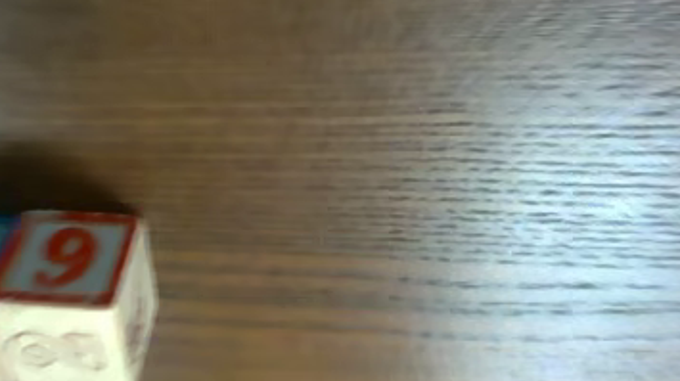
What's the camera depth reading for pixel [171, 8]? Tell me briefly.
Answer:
The z-distance from the camera to pixel [171, 8] is 111 mm.
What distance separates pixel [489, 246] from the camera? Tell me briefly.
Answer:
Pixel [489, 246] sits 149 mm from the camera.
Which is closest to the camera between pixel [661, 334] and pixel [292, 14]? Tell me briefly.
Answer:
Measured from the camera, the closer of pixel [661, 334] and pixel [292, 14] is pixel [292, 14].
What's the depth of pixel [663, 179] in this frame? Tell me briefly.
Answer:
Pixel [663, 179] has a depth from the camera of 138 mm.
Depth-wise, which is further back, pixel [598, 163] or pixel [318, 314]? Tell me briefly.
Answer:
Of pixel [598, 163] and pixel [318, 314], the more remote from the camera is pixel [318, 314].
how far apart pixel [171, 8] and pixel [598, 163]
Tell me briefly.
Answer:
Measured point to point, pixel [171, 8] and pixel [598, 163] are 91 mm apart.
